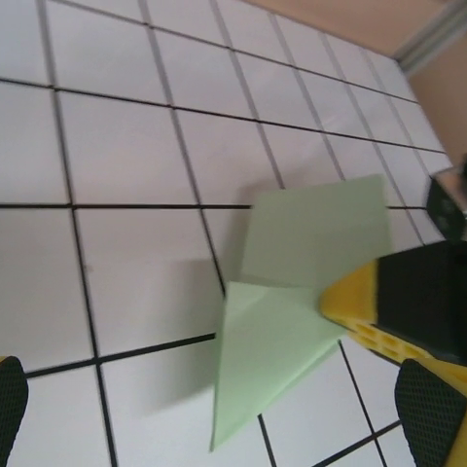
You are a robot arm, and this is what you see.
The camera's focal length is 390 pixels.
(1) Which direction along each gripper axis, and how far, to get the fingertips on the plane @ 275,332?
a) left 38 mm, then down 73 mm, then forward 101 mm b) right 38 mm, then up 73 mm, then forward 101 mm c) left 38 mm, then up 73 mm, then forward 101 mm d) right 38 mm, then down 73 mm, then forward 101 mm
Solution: d)
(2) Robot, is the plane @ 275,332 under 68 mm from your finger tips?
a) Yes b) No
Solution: b)
